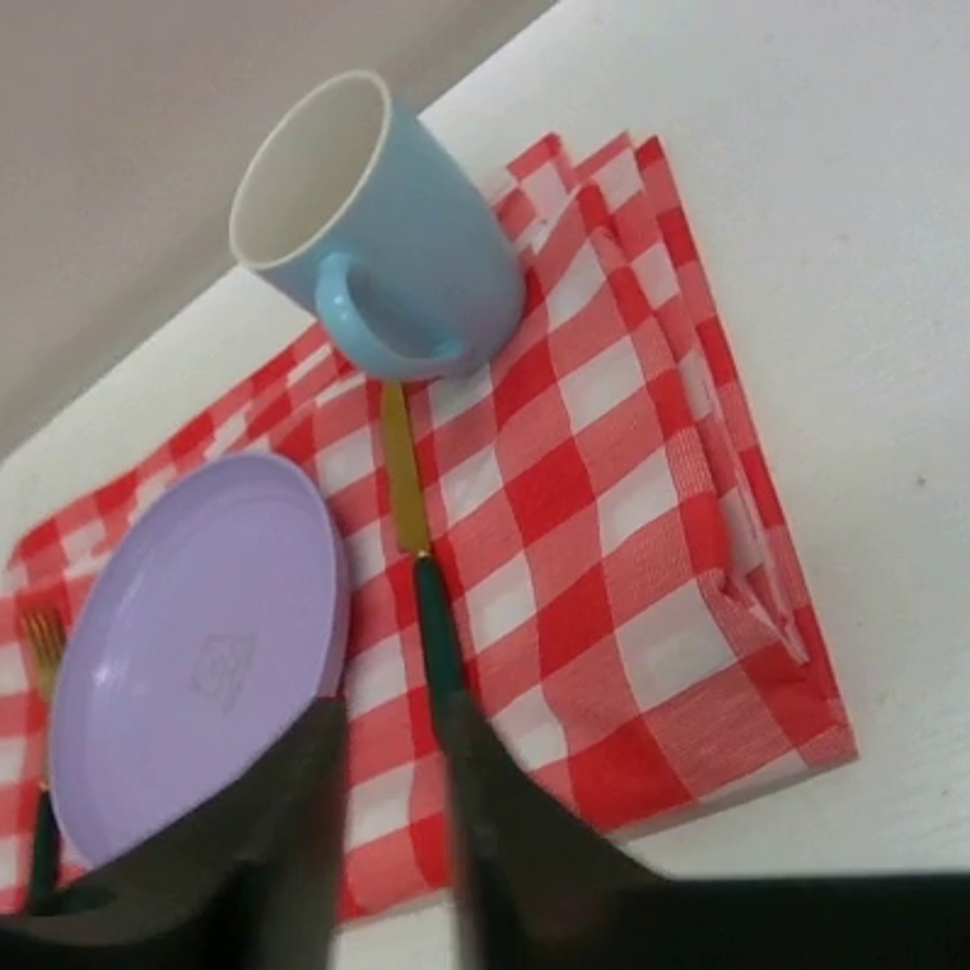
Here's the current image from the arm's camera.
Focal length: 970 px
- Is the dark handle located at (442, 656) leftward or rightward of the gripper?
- right
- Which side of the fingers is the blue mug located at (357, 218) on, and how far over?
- left 1.8 centimetres
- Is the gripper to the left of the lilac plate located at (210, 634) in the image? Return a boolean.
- false
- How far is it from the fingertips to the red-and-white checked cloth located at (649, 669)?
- roughly 14.2 centimetres
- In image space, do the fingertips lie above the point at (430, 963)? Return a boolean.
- true
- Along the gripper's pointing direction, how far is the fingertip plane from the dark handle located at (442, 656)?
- roughly 12.1 centimetres
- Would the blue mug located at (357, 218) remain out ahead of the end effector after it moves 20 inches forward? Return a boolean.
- false
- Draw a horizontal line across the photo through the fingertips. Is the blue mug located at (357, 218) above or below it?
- above
